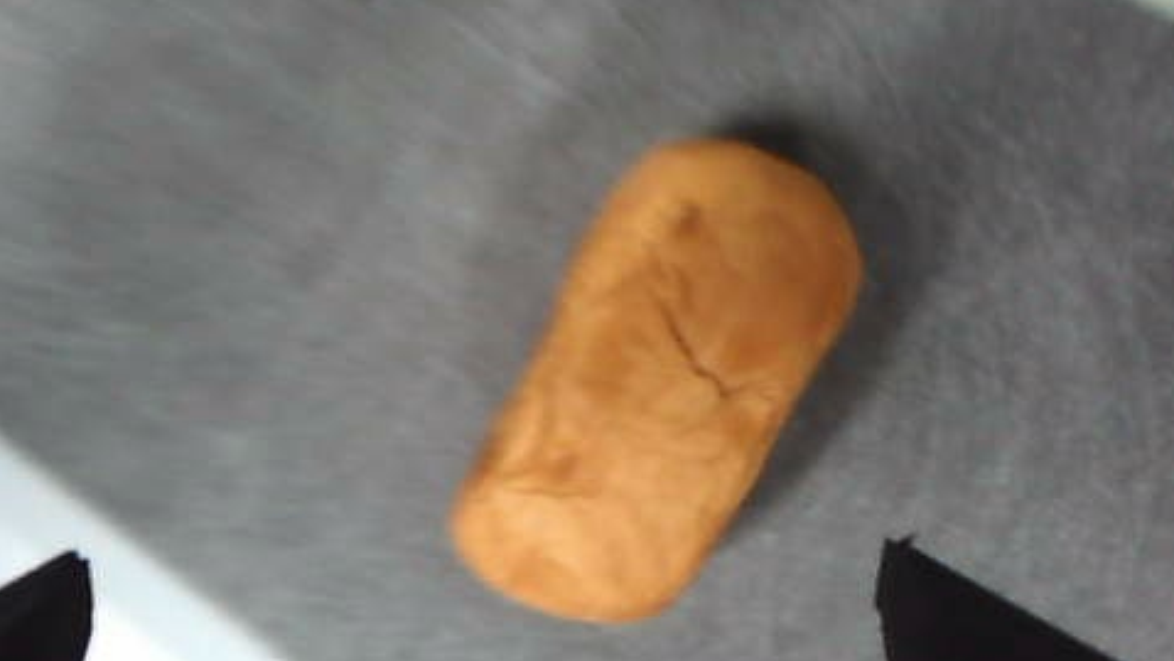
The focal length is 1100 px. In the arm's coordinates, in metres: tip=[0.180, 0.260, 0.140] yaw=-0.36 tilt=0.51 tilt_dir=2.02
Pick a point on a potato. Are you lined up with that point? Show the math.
Potato: at (661, 377)
Where the gripper would land: (634, 488)
Offset right in the picture ≈ 0.004 m
Offset up in the picture ≈ 0.020 m
Picture right, in the arm's axes = (cos(yaw), sin(yaw)) = (cos(-0.36), sin(-0.36)) = (0.936, -0.352)
Picture up, in the arm's axes = (-sin(yaw), cos(yaw)) = (0.352, 0.936)
Move = offset right × picture right + offset up × picture up = 0.004 × (0.936, -0.352) + 0.020 × (0.352, 0.936) = (0.011, 0.017) m
Goal = tip + move = (0.180, 0.260) + (0.011, 0.017) = (0.191, 0.277) m
Distance to move = √(0.011² + 0.017²) = 0.02025 m
Lined up (within 0.02 m)? 0.02025 ≥ 0.02, so no
